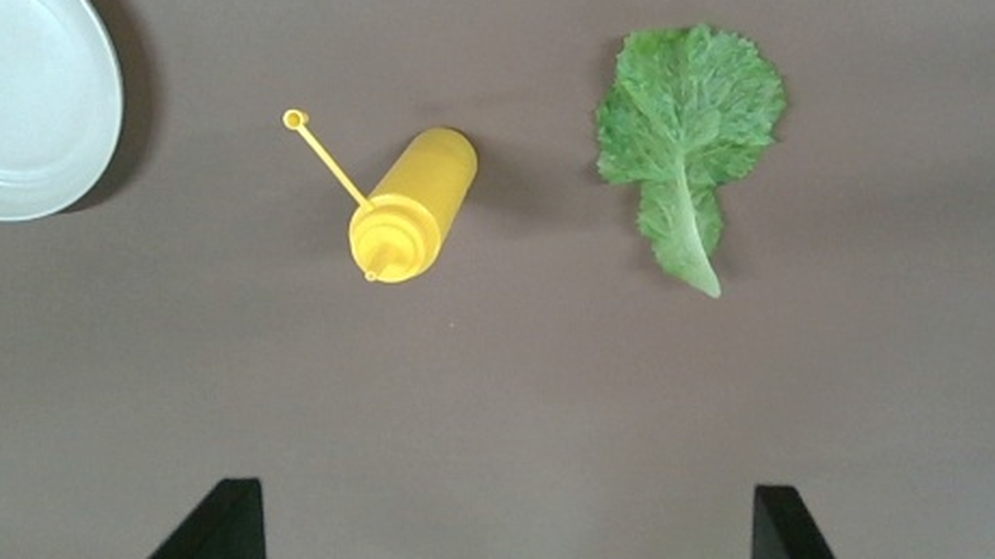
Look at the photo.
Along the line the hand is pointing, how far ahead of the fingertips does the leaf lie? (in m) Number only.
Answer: 0.367
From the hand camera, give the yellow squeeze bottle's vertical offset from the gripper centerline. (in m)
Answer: up: 0.017
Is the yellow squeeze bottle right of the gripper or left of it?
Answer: left
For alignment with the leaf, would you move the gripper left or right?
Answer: right
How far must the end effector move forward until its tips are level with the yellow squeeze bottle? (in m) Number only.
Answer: 0.255
